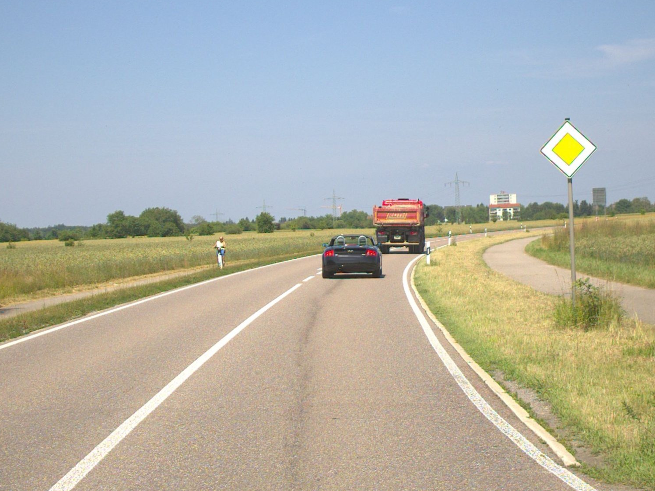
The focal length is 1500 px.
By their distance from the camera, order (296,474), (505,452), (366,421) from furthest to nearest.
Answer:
(366,421) > (505,452) > (296,474)

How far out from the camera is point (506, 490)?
889 cm

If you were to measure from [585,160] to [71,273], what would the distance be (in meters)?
37.2

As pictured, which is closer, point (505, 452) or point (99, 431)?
point (505, 452)

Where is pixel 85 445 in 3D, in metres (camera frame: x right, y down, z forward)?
(-1.71, 1.41, 10.59)

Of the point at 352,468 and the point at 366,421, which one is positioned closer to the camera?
the point at 352,468

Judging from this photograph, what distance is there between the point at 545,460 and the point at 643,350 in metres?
7.85

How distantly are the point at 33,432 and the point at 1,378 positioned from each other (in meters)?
4.24

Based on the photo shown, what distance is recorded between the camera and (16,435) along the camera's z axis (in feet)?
36.6

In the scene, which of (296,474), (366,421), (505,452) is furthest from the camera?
(366,421)

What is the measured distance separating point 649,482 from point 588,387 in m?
4.21

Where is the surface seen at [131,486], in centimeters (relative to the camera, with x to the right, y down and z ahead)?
(-117, 142, 889)

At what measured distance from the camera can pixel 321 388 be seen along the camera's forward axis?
571 inches

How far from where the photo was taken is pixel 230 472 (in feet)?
31.0

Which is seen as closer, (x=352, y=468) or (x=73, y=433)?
(x=352, y=468)

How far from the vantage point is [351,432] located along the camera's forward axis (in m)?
11.4

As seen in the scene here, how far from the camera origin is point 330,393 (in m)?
13.9

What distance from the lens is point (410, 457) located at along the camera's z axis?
10.2 meters

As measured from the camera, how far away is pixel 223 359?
17.6 m

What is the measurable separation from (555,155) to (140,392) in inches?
364

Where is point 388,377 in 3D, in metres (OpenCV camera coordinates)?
(0.62, 1.35, 15.36)

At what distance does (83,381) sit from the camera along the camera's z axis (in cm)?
1507

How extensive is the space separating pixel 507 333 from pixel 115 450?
10715 millimetres
